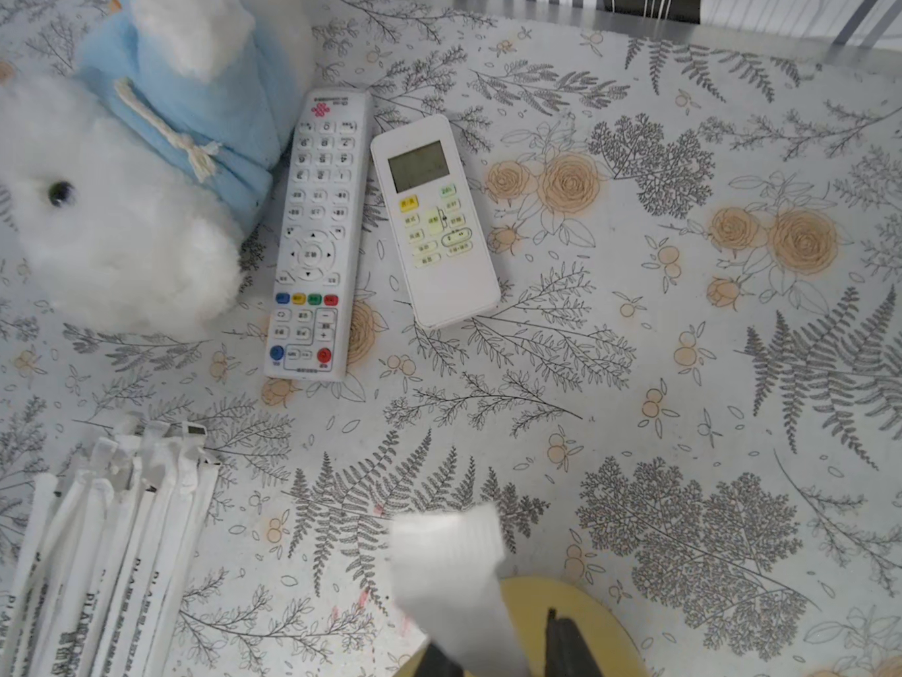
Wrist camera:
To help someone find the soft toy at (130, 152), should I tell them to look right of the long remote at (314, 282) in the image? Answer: no
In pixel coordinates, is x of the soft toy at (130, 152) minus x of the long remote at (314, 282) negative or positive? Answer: negative
